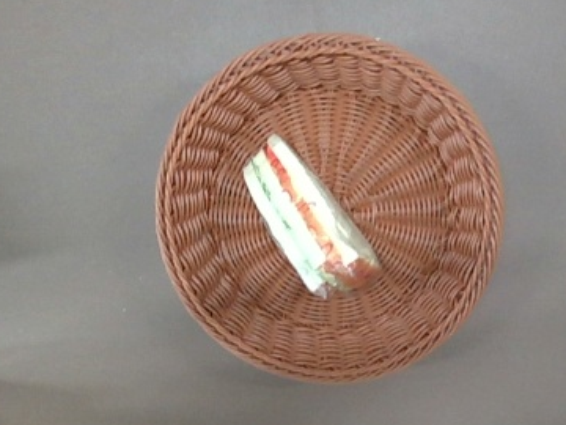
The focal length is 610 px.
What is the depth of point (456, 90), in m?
0.489
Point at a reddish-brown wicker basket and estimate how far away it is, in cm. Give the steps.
Location: (390, 136)
Opposite edges: (330, 35), (330, 381)
Span in the image = 381 - 35 = 346 px
Actual span ≈ 28.8 cm
Depth = focal length * actual span / span in the image = 610 * 28.8 / 346 = 50.8 cm
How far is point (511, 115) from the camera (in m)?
0.548
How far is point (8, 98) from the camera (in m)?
0.536
